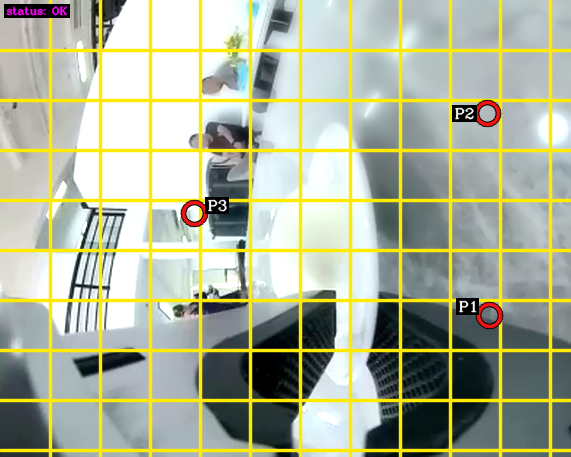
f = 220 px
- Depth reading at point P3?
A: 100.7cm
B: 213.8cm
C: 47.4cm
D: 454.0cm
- D
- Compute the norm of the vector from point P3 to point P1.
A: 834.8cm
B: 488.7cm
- B
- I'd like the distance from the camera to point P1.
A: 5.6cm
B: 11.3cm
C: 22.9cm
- A
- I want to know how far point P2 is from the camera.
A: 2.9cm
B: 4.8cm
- B
